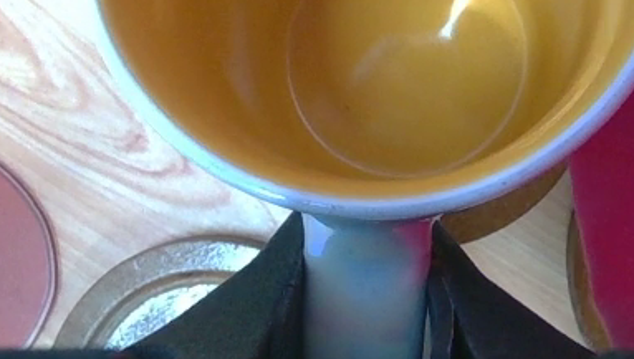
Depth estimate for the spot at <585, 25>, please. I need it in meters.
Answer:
Approximately 0.117 m
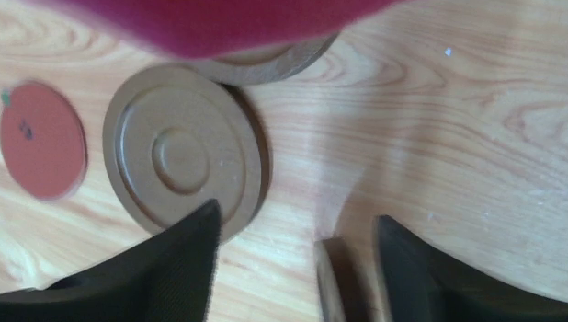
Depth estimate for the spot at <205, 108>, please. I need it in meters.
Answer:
Approximately 0.220 m
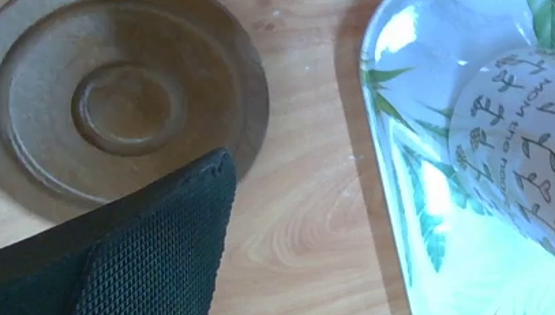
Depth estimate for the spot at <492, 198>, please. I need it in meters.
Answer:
Approximately 0.242 m
